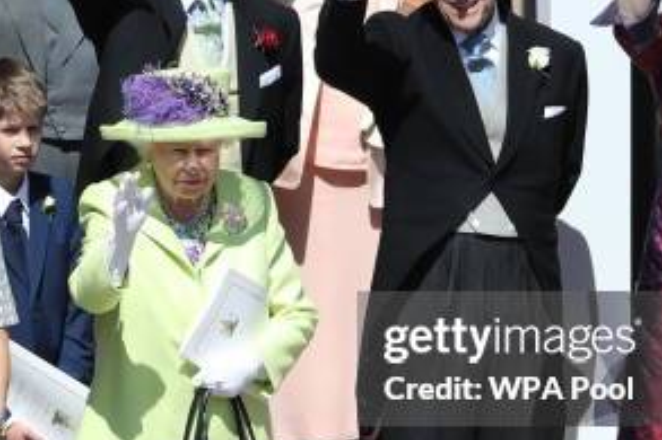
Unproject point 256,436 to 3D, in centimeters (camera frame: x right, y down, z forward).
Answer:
(-17, 51, 1418)

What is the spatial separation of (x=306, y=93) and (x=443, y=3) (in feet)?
5.25

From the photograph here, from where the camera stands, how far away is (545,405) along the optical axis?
1496 cm

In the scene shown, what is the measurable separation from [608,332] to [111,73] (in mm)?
1428

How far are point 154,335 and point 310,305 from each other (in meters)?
0.42

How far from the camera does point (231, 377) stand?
1383cm

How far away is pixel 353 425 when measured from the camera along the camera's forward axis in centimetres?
1650

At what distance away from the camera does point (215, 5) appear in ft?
51.1

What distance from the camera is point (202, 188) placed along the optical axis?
14067 millimetres

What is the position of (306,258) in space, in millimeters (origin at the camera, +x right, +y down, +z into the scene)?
(-68, 105, 16548)

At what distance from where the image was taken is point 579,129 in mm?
15168

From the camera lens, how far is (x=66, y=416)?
1451 centimetres

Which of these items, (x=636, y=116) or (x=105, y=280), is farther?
(x=636, y=116)

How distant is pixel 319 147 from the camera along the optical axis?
1655 centimetres

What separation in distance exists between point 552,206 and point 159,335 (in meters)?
1.36

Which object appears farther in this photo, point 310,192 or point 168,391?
point 310,192

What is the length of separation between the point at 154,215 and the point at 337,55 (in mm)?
821

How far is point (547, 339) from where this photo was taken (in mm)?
15097

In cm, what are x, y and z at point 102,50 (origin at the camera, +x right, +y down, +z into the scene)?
(-59, -44, 1564)

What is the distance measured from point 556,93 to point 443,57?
0.30m
